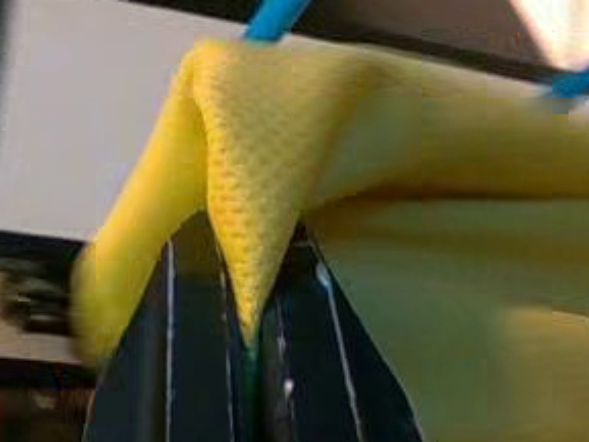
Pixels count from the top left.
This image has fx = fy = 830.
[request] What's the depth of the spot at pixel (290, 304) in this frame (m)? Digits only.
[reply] 0.082
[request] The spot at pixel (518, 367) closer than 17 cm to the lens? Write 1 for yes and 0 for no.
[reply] 1
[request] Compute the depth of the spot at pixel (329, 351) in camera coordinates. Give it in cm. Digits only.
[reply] 8.0
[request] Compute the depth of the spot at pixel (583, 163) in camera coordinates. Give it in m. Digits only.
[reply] 0.131
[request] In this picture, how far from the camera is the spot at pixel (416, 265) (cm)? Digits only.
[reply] 11.6
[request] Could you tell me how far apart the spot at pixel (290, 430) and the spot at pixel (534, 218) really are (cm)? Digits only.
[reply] 6.5
